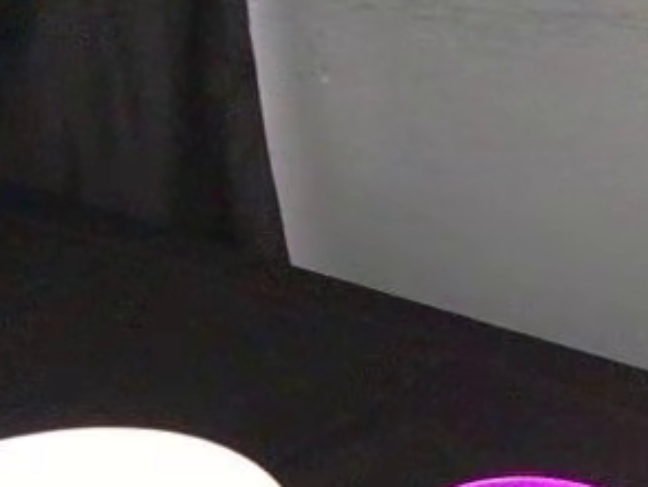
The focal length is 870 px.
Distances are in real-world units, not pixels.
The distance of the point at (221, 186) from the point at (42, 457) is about 654 mm.
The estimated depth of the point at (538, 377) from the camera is 426 mm.
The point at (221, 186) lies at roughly 911 mm from the camera.
